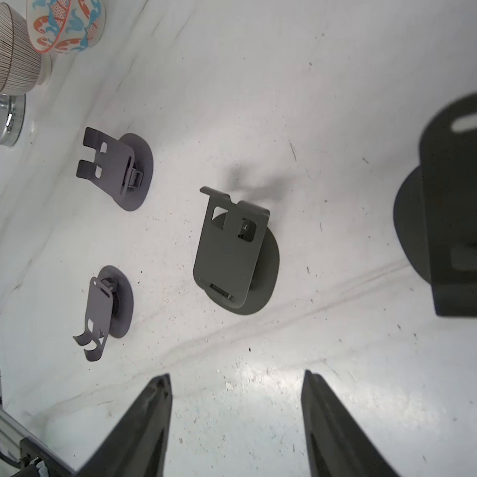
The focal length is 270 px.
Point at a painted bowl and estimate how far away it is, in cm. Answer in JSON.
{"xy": [64, 24], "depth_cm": 29.7}
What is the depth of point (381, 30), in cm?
17.3
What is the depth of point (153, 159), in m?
0.297
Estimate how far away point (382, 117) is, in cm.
17.4
